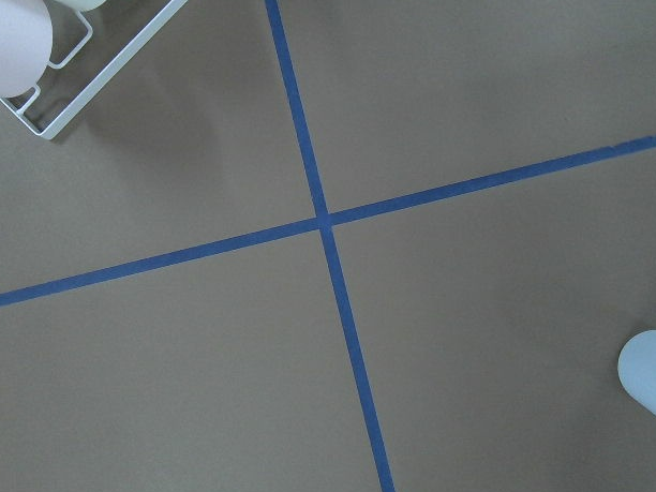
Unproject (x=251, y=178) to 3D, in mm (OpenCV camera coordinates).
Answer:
(-62, -55, 405)

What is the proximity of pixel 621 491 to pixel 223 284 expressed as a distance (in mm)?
350

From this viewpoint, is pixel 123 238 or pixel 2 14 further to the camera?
pixel 123 238

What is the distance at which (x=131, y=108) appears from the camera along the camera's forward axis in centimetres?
41.2

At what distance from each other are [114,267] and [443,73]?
310mm

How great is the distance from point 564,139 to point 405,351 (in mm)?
209

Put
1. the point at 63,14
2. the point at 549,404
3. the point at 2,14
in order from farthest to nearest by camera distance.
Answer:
1. the point at 63,14
2. the point at 549,404
3. the point at 2,14

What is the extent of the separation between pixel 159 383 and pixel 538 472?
30.8cm

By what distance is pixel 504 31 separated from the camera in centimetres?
40.2

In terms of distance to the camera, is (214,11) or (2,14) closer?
(2,14)

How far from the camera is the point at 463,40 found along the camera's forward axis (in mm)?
403

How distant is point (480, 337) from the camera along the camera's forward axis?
0.392 m

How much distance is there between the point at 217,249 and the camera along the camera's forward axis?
40.4 cm

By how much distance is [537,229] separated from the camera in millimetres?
393

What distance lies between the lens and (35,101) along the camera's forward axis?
1.356 ft

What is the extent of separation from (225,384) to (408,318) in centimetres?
15.6

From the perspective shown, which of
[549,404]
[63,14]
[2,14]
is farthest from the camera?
[63,14]

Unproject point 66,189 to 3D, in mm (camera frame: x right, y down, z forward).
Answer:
(-215, -47, 411)

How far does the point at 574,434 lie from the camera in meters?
0.386

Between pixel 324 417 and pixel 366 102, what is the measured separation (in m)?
0.255

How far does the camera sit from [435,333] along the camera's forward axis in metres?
0.393

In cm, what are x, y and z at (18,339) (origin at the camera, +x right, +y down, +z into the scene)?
(-25.4, 7.7, 40.7)

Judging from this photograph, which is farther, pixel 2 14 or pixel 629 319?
pixel 629 319
